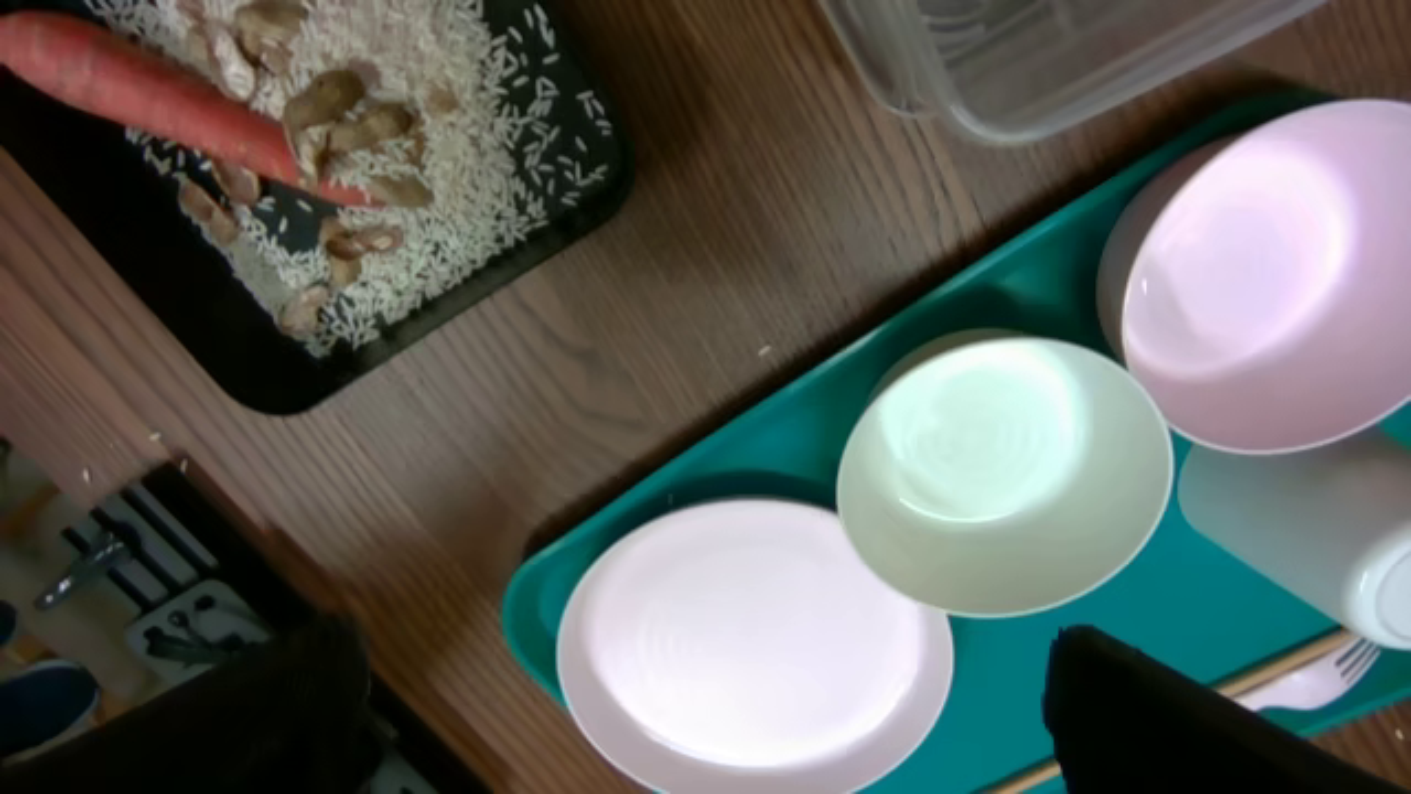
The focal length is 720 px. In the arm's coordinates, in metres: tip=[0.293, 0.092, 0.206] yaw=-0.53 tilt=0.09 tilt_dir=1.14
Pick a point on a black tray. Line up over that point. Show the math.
Black tray: pixel (71, 151)
Going straight down, the gripper lands at: (712, 293)
Error right in the image ≈ -0.247 m
Error up in the image ≈ 0.054 m
Image right, in the arm's axes = (cos(yaw), sin(yaw)) = (cos(-0.53), sin(-0.53)) = (0.863, -0.506)
Image up, in the arm's axes = (-sin(yaw), cos(yaw)) = (0.506, 0.863)
Move = error right * image right + error up * image up = -0.247 * (0.863, -0.506) + 0.054 * (0.506, 0.863) = (-0.186, 0.172) m
New position = tip + move = (0.293, 0.092) + (-0.186, 0.172) = (0.107, 0.264) m
Length of the move = sqrt((-0.186)^2 + 0.172^2) = 0.253 m
Lined up to begin with (within 0.02 m)? 0.253 >= 0.02, so no
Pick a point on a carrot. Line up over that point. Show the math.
Carrot: pixel (60, 51)
Going straight down, the gripper lands at: (712, 293)
Error right in the image ≈ -0.227 m
Error up in the image ≈ 0.086 m
Image right, in the arm's axes = (cos(yaw), sin(yaw)) = (cos(-0.53), sin(-0.53)) = (0.863, -0.506)
Image up, in the arm's axes = (-sin(yaw), cos(yaw)) = (0.506, 0.863)
Move = error right * image right + error up * image up = -0.227 * (0.863, -0.506) + 0.086 * (0.506, 0.863) = (-0.152, 0.189) m
New position = tip + move = (0.293, 0.092) + (-0.152, 0.189) = (0.141, 0.281) m
Length of the move = sqrt((-0.152)^2 + 0.189^2) = 0.243 m
Lined up to begin with (within 0.02 m)? 0.243 >= 0.02, so no
